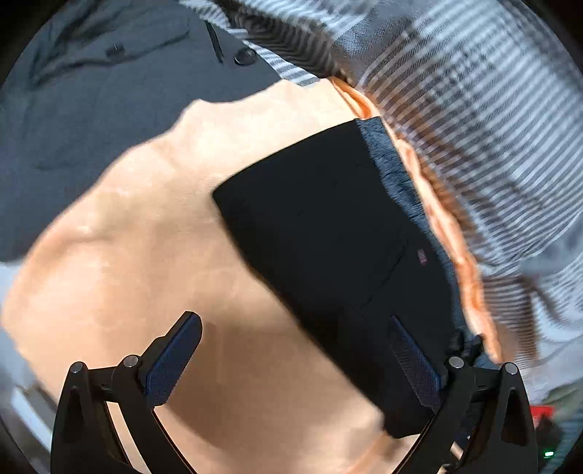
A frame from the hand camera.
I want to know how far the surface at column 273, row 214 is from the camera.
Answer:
About 151 mm.
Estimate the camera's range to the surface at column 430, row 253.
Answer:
About 205 mm.
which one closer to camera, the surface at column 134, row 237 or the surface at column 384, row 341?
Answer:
The surface at column 134, row 237.
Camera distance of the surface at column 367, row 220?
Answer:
About 177 mm.
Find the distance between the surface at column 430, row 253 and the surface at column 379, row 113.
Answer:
About 183 mm.
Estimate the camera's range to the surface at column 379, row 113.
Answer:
About 232 mm.
